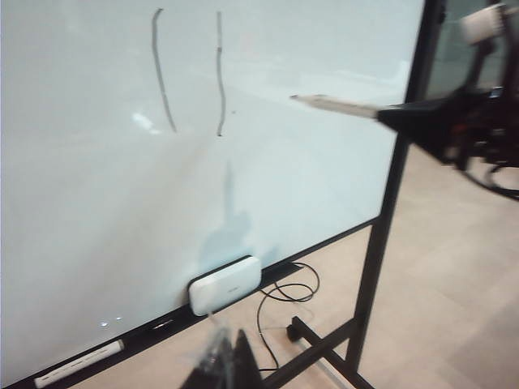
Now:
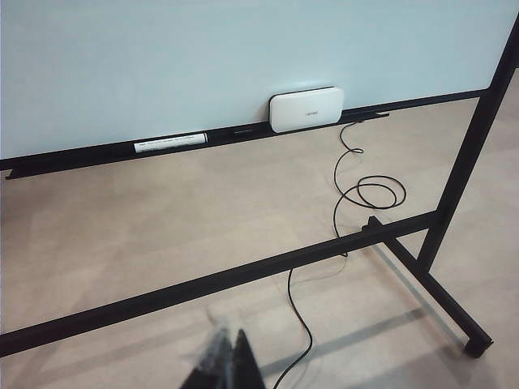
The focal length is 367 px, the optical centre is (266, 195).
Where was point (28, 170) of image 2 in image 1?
out of view
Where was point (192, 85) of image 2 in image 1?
[101, 299]
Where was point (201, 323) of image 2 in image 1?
out of view
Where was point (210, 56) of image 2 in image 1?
[119, 268]
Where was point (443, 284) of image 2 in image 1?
[371, 376]
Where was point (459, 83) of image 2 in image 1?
[356, 219]
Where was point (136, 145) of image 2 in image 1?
[38, 380]
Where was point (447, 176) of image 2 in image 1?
[350, 253]
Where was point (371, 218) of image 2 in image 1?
[294, 319]
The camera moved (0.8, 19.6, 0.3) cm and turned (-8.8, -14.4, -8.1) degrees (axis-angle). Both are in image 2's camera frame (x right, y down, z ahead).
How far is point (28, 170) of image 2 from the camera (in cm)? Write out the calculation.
Match in image 1: out of view, so can't triangulate
Estimated depth ≈ 50.4 cm
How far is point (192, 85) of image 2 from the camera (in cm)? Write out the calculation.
Match in image 1: (101, 299)
Lens distortion: small
Corrected for the turn = (101, 299) rotated by (8.8, 14.4, 8.1) degrees = (197, 219)
Disparity in y = 219 - 85 = 134 px
Pixels from centre = 219 - 195 = 24 px
Depth = (focal length * move down - pixels from centre * move ahead) / disparity = (367 * 19.6 - 24 * 0.3) / 134 = (7193.2 - 7.2) / 134 = 7186 / 134 = 53.6 cm
